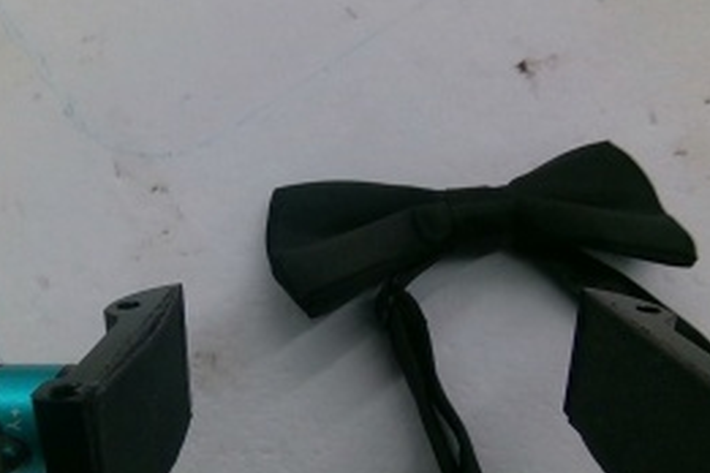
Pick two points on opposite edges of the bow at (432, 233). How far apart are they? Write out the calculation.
Real size ≈ 9.8 cm
Opposite edges: (267, 256), (658, 202)
Apparent size = √((658 − 267)² + (256 − 202)²) = 395 px
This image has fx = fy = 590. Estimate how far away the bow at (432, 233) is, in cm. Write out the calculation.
Depth = focal length × real size / apparent size = 590 × 9.8 / 395 = 14.6 cm
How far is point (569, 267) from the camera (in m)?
0.152
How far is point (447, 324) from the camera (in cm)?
15.1
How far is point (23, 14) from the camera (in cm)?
20.1
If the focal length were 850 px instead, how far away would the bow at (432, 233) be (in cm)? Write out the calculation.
Depth = focal length × real size / apparent size = 850 × 9.8 / 395 = 21.1 cm
